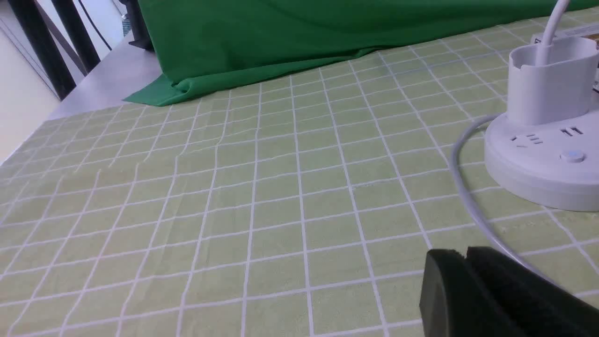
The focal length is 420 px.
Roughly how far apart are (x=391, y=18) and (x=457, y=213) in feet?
1.34

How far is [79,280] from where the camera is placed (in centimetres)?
38.0

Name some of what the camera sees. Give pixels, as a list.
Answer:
- cord [467, 196]

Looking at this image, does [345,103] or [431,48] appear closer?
[345,103]

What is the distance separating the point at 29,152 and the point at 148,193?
30.4cm

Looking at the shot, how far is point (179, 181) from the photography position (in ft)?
1.59

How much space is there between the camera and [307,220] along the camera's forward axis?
38.3 cm

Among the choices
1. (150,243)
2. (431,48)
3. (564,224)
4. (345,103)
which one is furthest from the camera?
(431,48)

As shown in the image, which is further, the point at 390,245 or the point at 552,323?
the point at 390,245

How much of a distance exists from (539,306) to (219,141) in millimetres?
491

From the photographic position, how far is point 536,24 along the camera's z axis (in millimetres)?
629

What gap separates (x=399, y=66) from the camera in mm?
622

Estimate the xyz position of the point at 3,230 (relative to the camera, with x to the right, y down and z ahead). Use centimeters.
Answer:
(-33.9, 6.5, 48.1)

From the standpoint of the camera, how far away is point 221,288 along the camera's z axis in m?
0.34

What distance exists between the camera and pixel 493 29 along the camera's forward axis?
25.64 inches

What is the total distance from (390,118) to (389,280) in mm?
246

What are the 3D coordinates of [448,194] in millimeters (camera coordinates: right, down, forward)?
(129, 18, 372)

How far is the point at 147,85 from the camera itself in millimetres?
801
